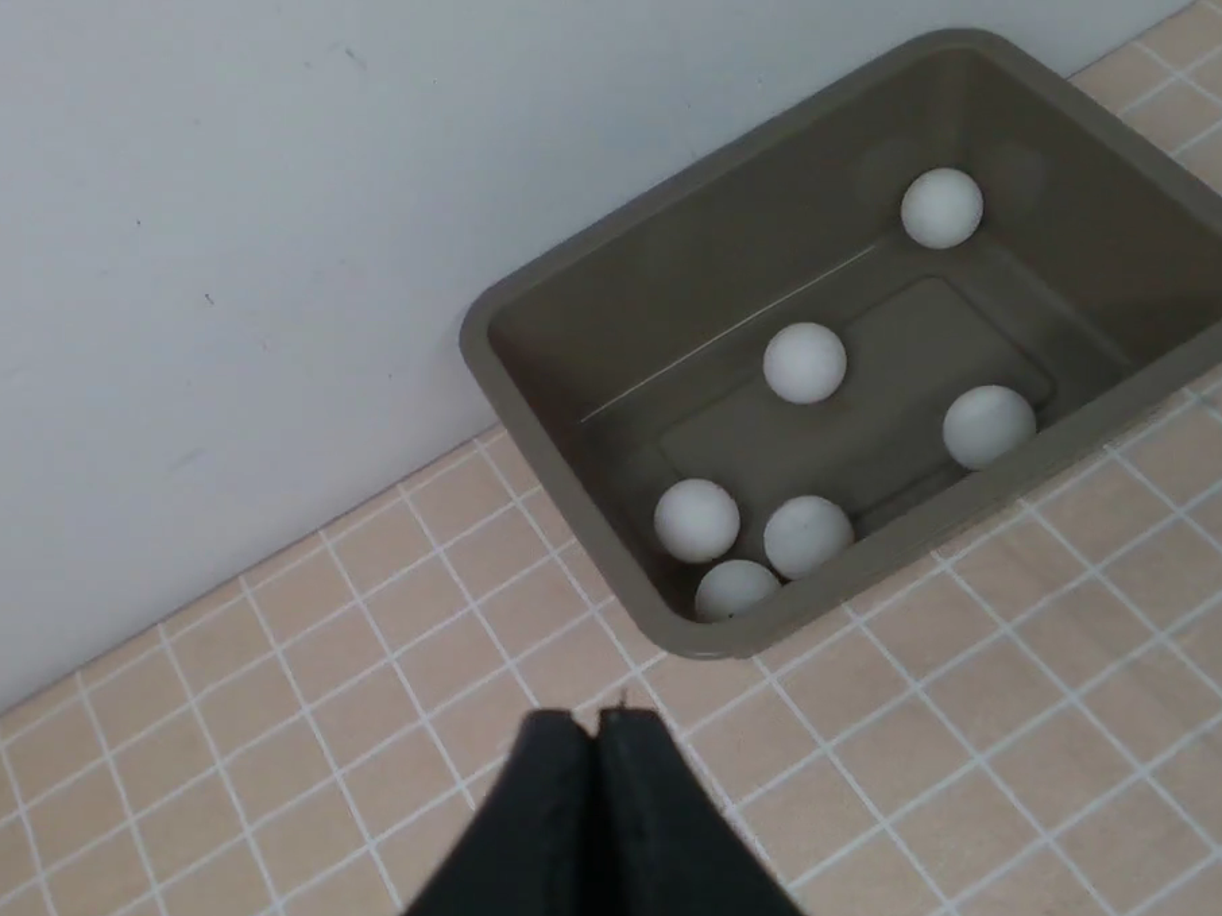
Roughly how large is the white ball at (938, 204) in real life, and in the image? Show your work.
Real size ~ 3.9 cm
Edges: (915, 181), (969, 235)
Apparent size = sqrt((969 - 915)**2 + (235 - 181)**2) = 76 px
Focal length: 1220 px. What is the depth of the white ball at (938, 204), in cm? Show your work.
Distance from the camera = focal length * real size / apparent size = 1220 * 3.9 / 76 = 62.6 cm
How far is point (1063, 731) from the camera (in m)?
0.50
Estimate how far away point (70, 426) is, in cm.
52.7
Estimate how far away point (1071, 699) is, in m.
0.51
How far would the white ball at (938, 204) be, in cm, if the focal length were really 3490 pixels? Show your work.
Distance from the camera = focal length * real size / apparent size = 3490 * 3.9 / 76 = 179.1 cm
